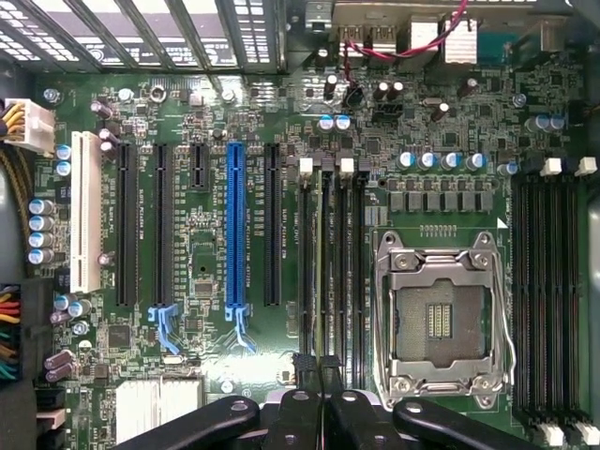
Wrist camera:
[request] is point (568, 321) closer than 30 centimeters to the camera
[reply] yes
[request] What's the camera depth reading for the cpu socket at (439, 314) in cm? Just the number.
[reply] 21.1
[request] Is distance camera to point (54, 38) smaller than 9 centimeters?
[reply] no
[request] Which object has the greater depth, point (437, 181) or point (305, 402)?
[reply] point (437, 181)
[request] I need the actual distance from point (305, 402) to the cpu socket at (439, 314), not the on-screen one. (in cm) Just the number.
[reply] 13.9
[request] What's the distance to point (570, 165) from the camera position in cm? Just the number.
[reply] 20.1
